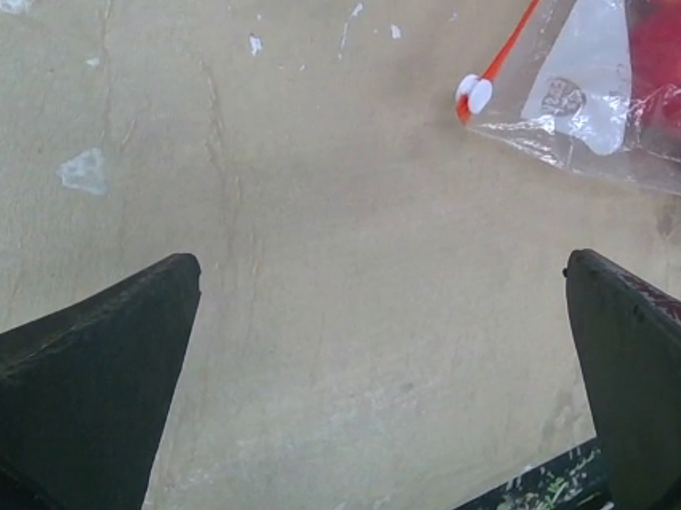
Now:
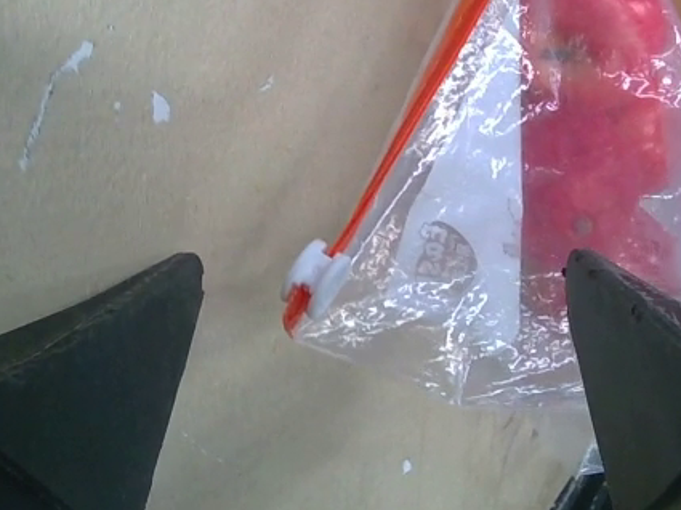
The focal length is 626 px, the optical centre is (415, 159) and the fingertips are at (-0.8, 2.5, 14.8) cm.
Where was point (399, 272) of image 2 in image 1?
[531, 102]
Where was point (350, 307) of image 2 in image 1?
[498, 115]
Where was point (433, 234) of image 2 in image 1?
[556, 84]
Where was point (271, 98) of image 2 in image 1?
[456, 24]
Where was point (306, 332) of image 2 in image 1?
[472, 125]
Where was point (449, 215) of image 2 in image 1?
[566, 73]
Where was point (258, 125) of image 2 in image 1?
[449, 39]
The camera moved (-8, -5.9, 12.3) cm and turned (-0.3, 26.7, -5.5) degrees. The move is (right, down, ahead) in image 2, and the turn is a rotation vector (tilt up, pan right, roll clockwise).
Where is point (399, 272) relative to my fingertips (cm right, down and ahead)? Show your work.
In image 1: (531, 102)
Lens distortion: small
Without the rotation = (531, 102) rotated by (0.3, -26.7, 5.5) degrees = (239, 95)
Disparity in y = 95 - 272 = -177 px
Pixels from centre = 95 - 159 = -64 px
Depth = (focal length * move down - pixels from centre * move ahead) / disparity = (626 * (-5.9) - (-64) * 12.3) / (-177) = (-3693.4 - (-787.2)) / (-177) = -2906.2 / (-177) = 16.4 cm
Right of the camera = (x - centre x) * depth / focal length = (399 - 415) * 16.4 / 626 = -0.4 cm
Down from the camera = (y - centre y) * depth / focal length = (272 - 159) * 16.4 / 626 = 3.0 cm
Offset = (right, down, depth) - fingertips = (-0.4, 3.0, 16.4) - (-0.8, 2.5, 14.8) = (0.4, 0.5, 1.6) cm
Would closing now pinch that exact spot? maybe
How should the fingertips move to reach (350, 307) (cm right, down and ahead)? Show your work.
In image 1: (498, 115)
Lens distortion: small
Without the rotation = (498, 115) rotated by (0.3, -26.7, 5.5) degrees = (202, 103)
Disparity in y = 103 - 307 = -204 px
Pixels from centre = 103 - 159 = -56 px
Depth = (focal length * move down - pixels from centre * move ahead) / disparity = (626 * (-5.9) - (-56) * 12.3) / (-204) = (-3693.4 - (-688.8)) / (-204) = -3004.6 / (-204) = 14.7 cm
Right of the camera = (x - centre x) * depth / focal length = (350 - 415) * 14.7 / 626 = -1.5 cm
Down from the camera = (y - centre y) * depth / focal length = (307 - 159) * 14.7 / 626 = 3.5 cm
Offset = (right, down, depth) - fingertips = (-1.5, 3.5, 14.7) - (-0.8, 2.5, 14.8) = (-0.7, 1.0, -0.1) cm
Would closing now pinch that exact spot? yes
